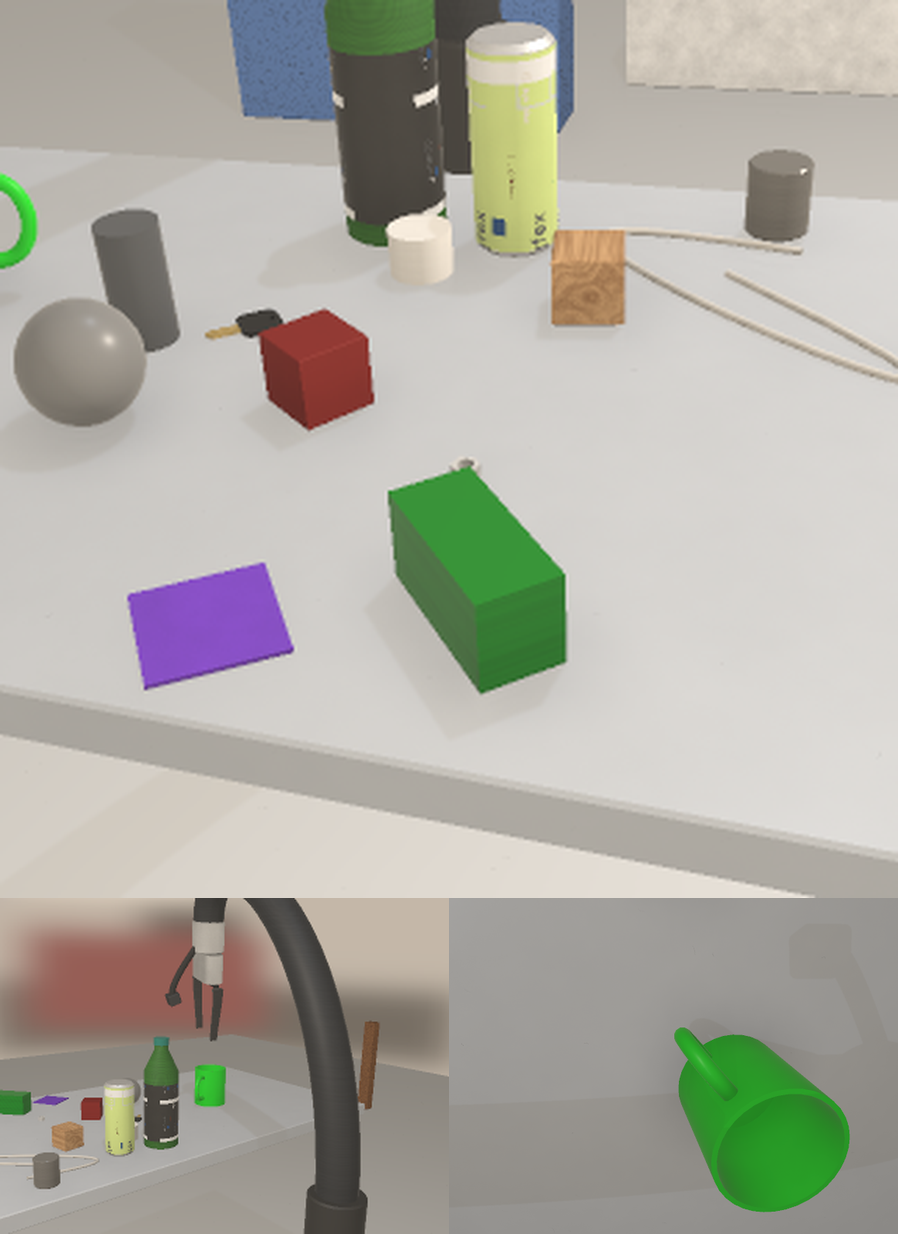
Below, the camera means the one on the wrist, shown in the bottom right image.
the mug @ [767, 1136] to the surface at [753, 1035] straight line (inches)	2.9
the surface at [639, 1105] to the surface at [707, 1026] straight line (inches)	3.0
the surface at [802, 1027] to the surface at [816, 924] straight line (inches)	2.8
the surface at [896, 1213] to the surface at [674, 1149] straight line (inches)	9.2
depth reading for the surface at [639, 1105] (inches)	11.4
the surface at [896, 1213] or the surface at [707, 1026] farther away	surface at [896, 1213]
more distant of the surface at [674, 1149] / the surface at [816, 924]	surface at [674, 1149]
